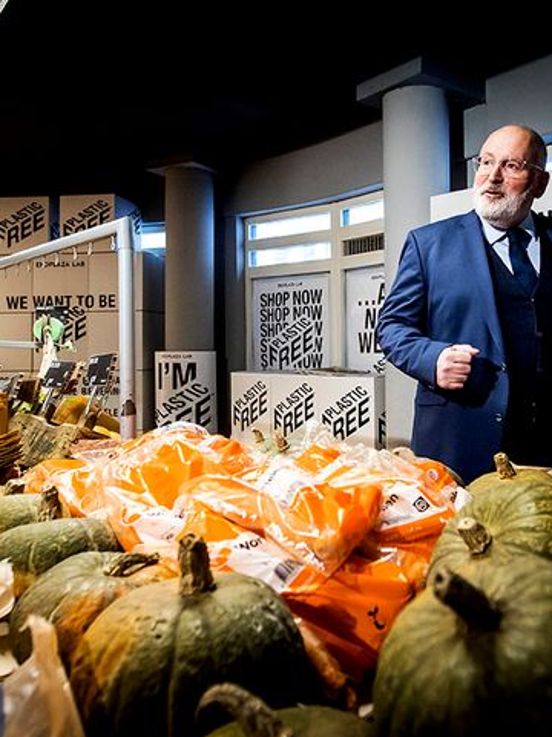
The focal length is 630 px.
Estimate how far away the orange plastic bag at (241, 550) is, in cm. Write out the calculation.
Edges: (185, 519), (320, 582)
Real span ~ 23.7 cm
Span in the image = sqrt((320 - 185)**2 + (582 - 519)**2) = 149 px
Distance = focal length * real span / span in the image = 630 * 23.7 / 149 = 100.2 cm
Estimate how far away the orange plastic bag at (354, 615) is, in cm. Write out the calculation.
Edges: (322, 643), (426, 556)
Real span ~ 19.7 cm
Span in the image = sqrt((426 - 322)**2 + (643 - 556)**2) = 136 px
Distance = focal length * real span / span in the image = 630 * 19.7 / 136 = 91.3 cm
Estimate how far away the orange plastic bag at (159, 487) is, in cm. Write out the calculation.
Edges: (123, 546), (233, 440)
Real span ~ 34.8 cm
Span in the image = sqrt((233 - 123)**2 + (546 - 440)**2) = 153 px
Distance = focal length * real span / span in the image = 630 * 34.8 / 153 = 143.3 cm
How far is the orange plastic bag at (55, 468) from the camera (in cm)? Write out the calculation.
Edges: (23, 491), (77, 459)
Real span ~ 17.5 cm
Span in the image = sqrt((77 - 23)**2 + (491 - 459)**2) = 63 px
Distance = focal length * real span / span in the image = 630 * 17.5 / 63 = 175.0 cm
